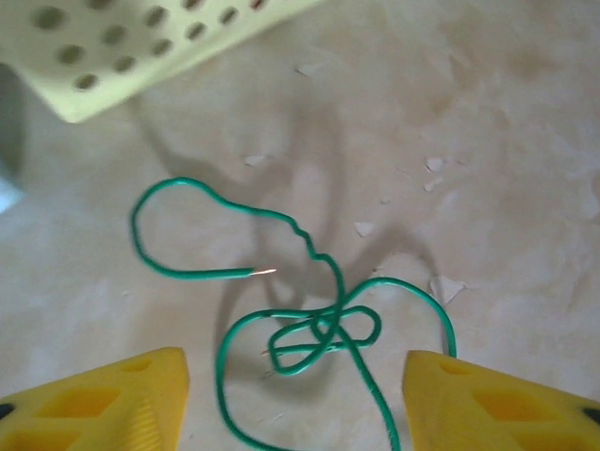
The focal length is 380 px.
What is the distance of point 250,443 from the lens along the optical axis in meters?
0.133

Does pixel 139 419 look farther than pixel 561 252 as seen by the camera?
No

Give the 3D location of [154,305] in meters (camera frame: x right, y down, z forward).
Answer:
(-0.054, 0.030, 0.139)

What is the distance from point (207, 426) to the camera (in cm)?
13.2

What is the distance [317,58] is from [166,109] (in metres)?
0.073

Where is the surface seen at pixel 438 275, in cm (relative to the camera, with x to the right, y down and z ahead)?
(5.9, 2.1, 16.2)

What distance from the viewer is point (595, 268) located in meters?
0.177

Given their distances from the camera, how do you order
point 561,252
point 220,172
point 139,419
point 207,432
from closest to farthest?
point 139,419 < point 207,432 < point 220,172 < point 561,252

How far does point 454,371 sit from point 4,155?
168 millimetres

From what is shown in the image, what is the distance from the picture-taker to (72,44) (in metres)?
0.111

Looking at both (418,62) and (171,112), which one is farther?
(418,62)

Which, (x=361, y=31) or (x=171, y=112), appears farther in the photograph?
(x=361, y=31)

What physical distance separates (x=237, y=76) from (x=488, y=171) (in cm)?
12.4

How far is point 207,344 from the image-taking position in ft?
0.456

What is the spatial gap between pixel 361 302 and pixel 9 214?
13.8 cm

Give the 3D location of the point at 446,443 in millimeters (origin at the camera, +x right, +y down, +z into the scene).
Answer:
(28, 41, 70)

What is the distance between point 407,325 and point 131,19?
14.7 cm

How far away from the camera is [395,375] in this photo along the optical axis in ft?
0.489

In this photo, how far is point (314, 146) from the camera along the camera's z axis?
0.544 feet

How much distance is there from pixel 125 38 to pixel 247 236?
80mm

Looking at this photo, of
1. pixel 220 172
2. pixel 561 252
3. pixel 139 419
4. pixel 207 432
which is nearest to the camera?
pixel 139 419

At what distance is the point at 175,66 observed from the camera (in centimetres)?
15.3

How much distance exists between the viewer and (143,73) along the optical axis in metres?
0.143
